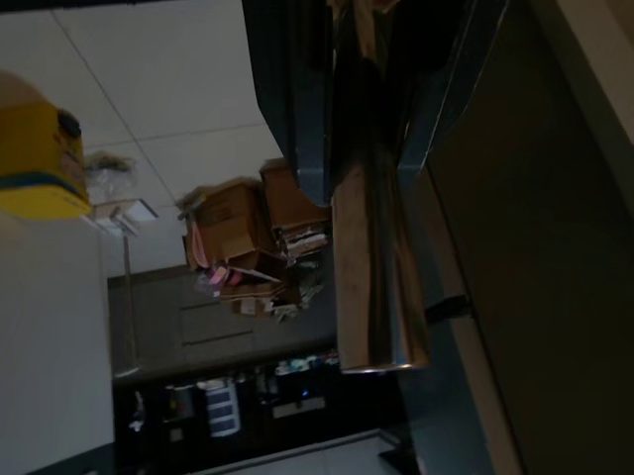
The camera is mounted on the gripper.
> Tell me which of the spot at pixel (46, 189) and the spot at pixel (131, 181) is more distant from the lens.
the spot at pixel (131, 181)
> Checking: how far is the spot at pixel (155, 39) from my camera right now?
873 mm
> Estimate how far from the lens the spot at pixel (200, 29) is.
874 mm
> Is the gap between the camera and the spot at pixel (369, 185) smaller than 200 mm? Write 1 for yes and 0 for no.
1
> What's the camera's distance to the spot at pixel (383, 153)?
76 mm
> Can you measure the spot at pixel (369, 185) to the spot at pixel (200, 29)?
972 mm
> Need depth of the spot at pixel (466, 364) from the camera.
671 mm
